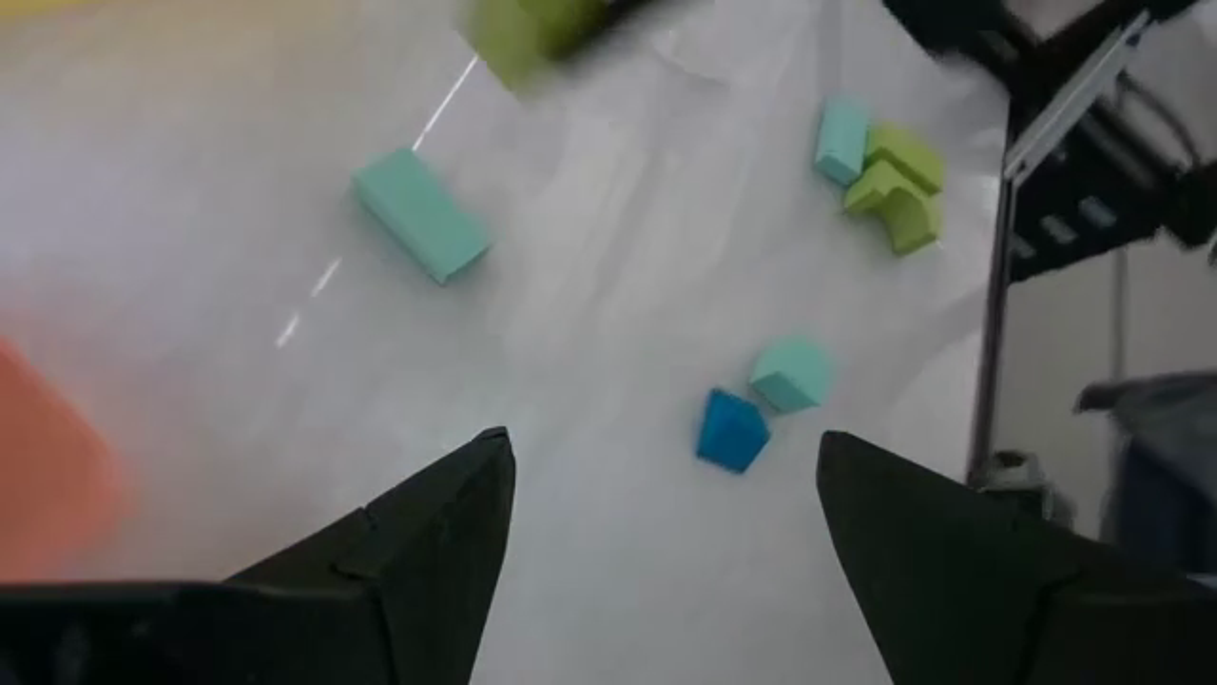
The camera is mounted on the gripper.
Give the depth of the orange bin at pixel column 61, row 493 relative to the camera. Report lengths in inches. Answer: I'd estimate 8.2 in.
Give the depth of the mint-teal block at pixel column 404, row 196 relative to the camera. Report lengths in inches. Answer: I'd estimate 10.6 in.
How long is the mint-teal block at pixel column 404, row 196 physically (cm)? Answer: Probably 5.9 cm.
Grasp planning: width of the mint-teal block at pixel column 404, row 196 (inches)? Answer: Just about 1.2 in.
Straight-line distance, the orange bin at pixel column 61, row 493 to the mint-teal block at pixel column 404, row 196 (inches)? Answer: Around 6.4 in.
